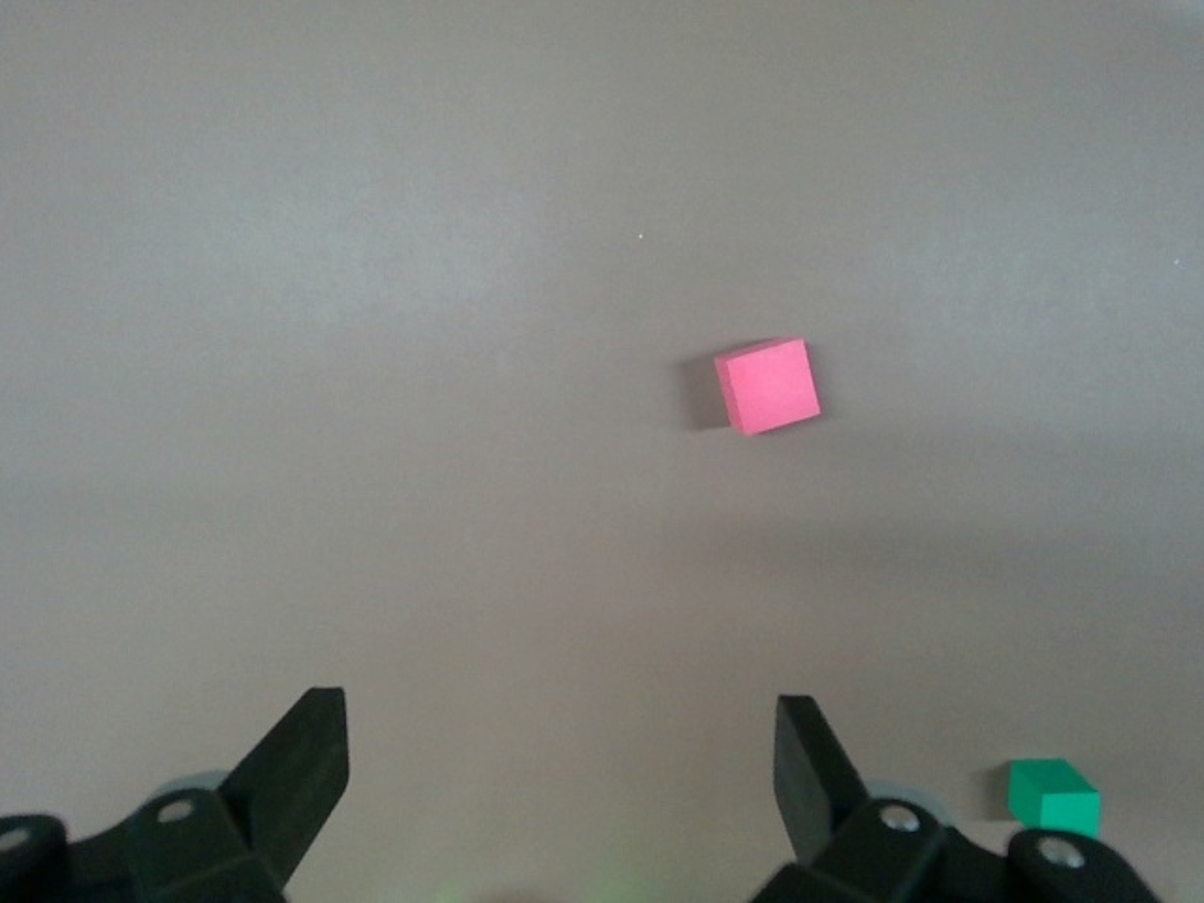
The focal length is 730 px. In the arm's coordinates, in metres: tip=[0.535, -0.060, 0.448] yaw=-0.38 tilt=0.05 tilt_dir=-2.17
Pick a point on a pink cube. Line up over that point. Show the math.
Pink cube: at (766, 380)
Where the gripper would land: (601, 461)
Error right in the image ≈ 0.125 m
Error up in the image ≈ 0.067 m
Image right, in the arm's axes = (cos(yaw), sin(yaw)) = (cos(-0.38), sin(-0.38)) = (0.929, -0.371)
Image up, in the arm's axes = (-sin(yaw), cos(yaw)) = (0.371, 0.929)
Move = error right * image right + error up * image up = 0.125 * (0.929, -0.371) + 0.067 * (0.371, 0.929) = (0.141, 0.016) m
New position = tip + move = (0.535, -0.060) + (0.141, 0.016) = (0.676, -0.044) m
Length of the move = sqrt(0.141^2 + 0.016^2) = 0.142 m
Lined up to begin with (within 0.02 m)? 0.142 >= 0.02, so no
